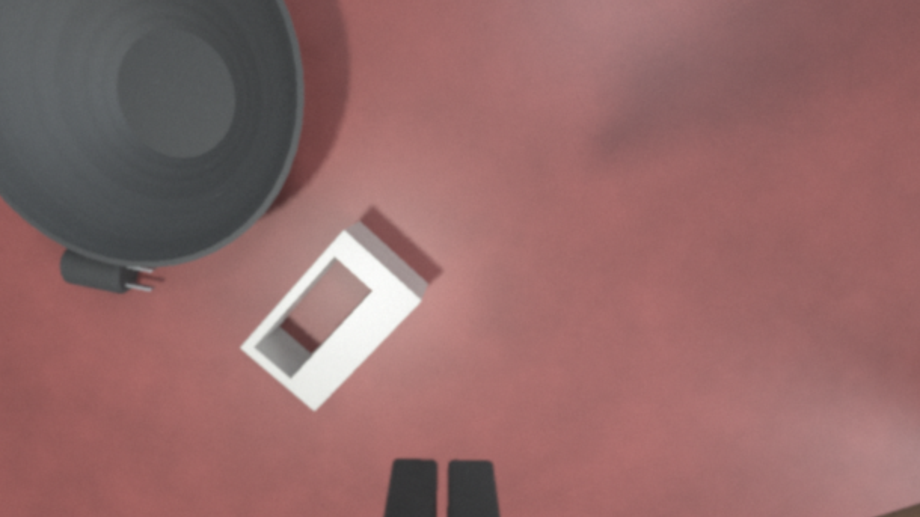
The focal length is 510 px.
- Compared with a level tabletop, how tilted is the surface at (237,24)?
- roughly 39°
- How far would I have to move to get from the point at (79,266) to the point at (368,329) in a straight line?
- roughly 19 cm
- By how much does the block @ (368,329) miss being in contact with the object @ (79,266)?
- roughly 7 cm
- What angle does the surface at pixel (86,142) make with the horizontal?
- roughly 38°
